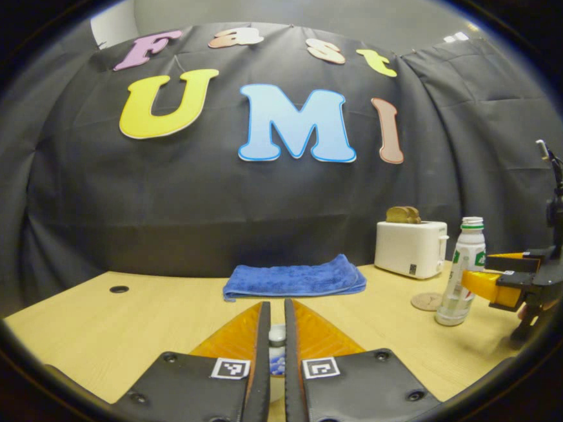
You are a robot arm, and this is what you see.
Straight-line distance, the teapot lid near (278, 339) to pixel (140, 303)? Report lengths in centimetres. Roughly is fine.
It comes to 47 cm.

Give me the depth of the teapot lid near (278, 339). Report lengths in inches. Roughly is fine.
It's 3 in away.

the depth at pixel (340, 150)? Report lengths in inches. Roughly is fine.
Looks like 25 in.

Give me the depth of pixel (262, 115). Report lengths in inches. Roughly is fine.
23 in.

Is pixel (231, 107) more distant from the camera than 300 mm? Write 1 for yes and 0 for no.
1

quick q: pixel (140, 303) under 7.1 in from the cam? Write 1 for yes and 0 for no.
0

